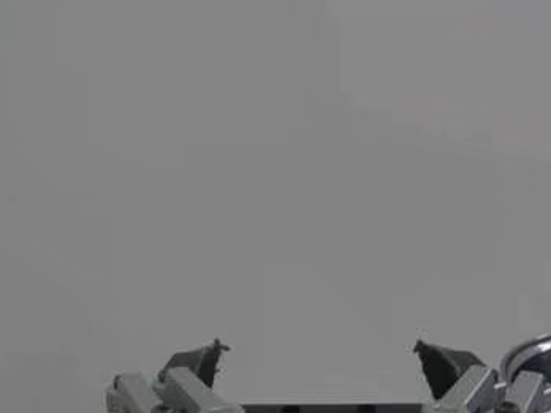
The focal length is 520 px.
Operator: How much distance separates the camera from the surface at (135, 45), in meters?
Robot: 0.62
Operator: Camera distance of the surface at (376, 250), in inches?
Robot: 24
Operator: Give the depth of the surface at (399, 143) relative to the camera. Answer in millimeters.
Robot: 608
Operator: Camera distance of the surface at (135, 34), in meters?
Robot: 0.61
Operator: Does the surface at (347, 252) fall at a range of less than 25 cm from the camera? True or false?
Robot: False.
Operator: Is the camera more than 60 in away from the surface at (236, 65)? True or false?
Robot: False.
